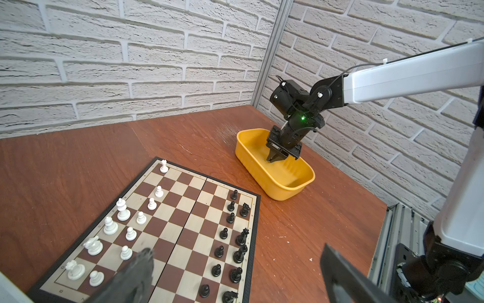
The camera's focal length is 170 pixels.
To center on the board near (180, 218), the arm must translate left.
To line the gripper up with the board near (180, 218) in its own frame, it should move 11.3 cm left and 16.8 cm down.
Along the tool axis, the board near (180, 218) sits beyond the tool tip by 19.7 cm.
